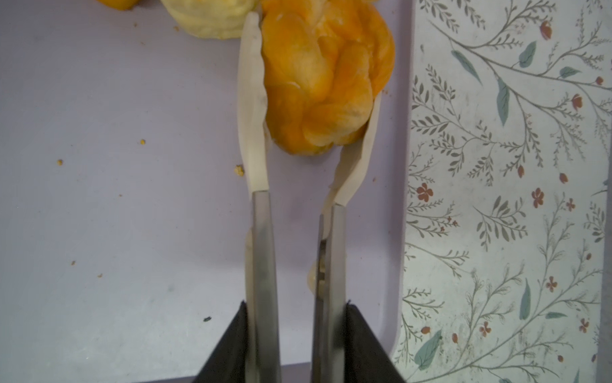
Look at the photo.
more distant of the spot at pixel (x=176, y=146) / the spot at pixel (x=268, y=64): the spot at pixel (x=176, y=146)
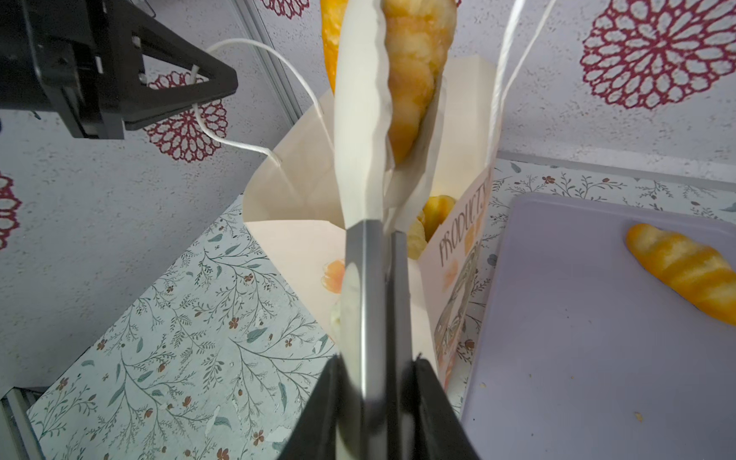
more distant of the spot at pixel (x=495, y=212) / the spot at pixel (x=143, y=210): the spot at pixel (x=143, y=210)
